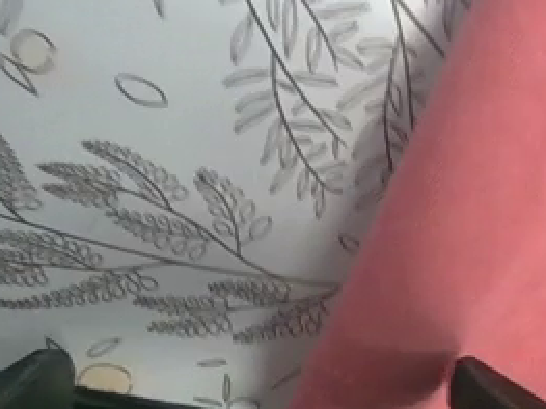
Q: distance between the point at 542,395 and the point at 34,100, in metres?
My estimate is 0.116 m.
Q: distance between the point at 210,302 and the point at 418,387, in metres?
My estimate is 0.042 m.
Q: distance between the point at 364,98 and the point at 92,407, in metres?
My estimate is 0.080 m.
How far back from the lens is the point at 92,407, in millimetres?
Somewhere near 158 mm.
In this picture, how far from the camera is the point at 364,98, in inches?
Somewhere near 5.2 in.
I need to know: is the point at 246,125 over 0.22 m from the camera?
nope
